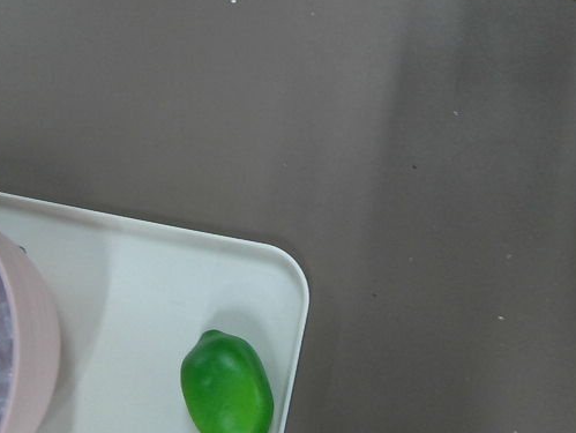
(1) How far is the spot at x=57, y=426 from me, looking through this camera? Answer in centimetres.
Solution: 36.6 centimetres
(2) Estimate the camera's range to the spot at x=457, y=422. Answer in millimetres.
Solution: 316 millimetres
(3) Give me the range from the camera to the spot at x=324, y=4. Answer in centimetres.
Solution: 38.0 centimetres
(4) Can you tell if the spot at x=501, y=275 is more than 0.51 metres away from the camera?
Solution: Nope
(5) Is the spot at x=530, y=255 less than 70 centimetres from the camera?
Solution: Yep
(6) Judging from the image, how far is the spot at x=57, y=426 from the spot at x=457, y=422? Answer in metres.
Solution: 0.264 metres
